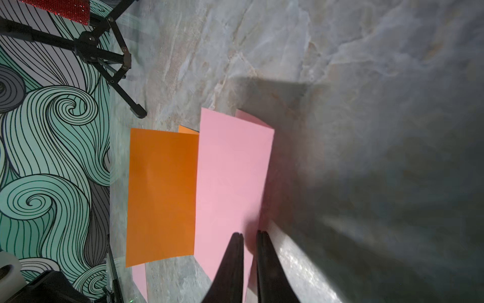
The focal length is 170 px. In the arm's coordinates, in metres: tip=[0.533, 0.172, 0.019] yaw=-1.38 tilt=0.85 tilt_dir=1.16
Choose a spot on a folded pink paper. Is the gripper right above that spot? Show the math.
Folded pink paper: at (231, 170)
Where the gripper would land: (261, 237)
Error right in the picture ≈ -0.025 m
Error up in the picture ≈ 0.036 m
Picture right, in the arm's axes = (cos(yaw), sin(yaw)) = (cos(-1.38), sin(-1.38)) = (0.190, -0.982)
Picture up, in the arm's axes = (-sin(yaw), cos(yaw)) = (0.982, 0.190)
Move = error right · picture right + error up · picture up = -0.025 · (0.190, -0.982) + 0.036 · (0.982, 0.190) = (0.031, 0.031) m
Target = tip + move = (0.533, 0.172) + (0.031, 0.031) = (0.564, 0.203) m
Distance to move = √(0.031² + 0.031²) = 0.044 m
Lined up (within 0.02 m)? 0.044 ≥ 0.02, so no
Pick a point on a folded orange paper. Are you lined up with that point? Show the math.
Folded orange paper: at (161, 194)
Where the gripper would land: (261, 237)
Error right in the picture ≈ -0.085 m
Error up in the picture ≈ 0.014 m
Picture right, in the arm's axes = (cos(yaw), sin(yaw)) = (cos(-1.38), sin(-1.38)) = (0.190, -0.982)
Picture up, in the arm's axes = (-sin(yaw), cos(yaw)) = (0.982, 0.190)
Move = error right · picture right + error up · picture up = -0.085 · (0.190, -0.982) + 0.014 · (0.982, 0.190) = (-0.002, 0.086) m
Target = tip + move = (0.533, 0.172) + (-0.002, 0.086) = (0.531, 0.258) m
Distance to move = √((-0.002)² + 0.086²) = 0.086 m
Lined up (within 0.02 m)? 0.086 ≥ 0.02, so no
